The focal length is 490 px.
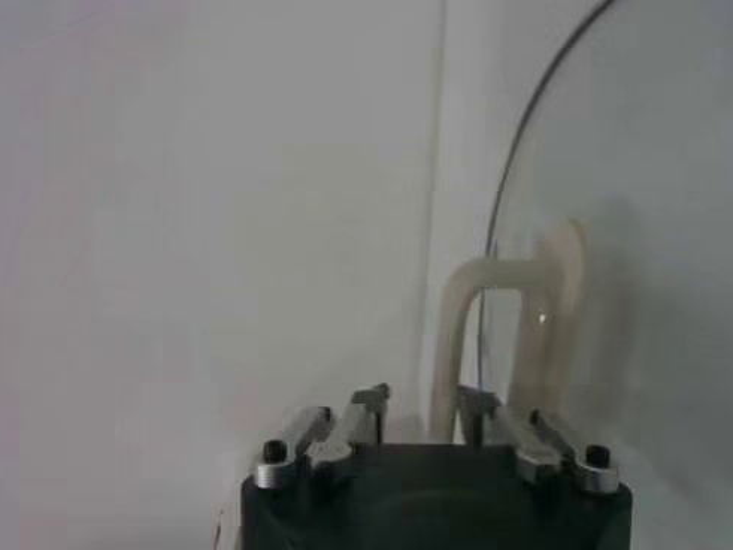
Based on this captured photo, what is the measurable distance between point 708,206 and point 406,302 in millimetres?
404

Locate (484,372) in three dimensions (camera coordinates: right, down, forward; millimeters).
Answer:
(81, 67, 330)

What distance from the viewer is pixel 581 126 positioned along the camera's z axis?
0.199 meters

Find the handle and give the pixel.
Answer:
(515, 316)

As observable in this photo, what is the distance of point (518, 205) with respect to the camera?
0.265m

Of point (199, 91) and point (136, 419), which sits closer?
point (199, 91)

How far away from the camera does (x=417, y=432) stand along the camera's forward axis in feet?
1.925

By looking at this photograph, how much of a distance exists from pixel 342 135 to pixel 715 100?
1.220 feet

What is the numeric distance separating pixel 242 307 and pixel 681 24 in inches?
17.89

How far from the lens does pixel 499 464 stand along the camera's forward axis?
0.156 metres

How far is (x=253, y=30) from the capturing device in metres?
0.439

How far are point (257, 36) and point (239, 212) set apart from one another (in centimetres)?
16.0

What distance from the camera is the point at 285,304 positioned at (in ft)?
1.722

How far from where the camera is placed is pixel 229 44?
44.1 centimetres

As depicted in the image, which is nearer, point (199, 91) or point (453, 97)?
point (453, 97)

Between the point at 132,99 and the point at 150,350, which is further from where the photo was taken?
the point at 150,350

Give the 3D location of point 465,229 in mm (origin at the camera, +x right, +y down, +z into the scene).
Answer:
(75, -34, 366)

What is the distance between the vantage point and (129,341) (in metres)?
0.527
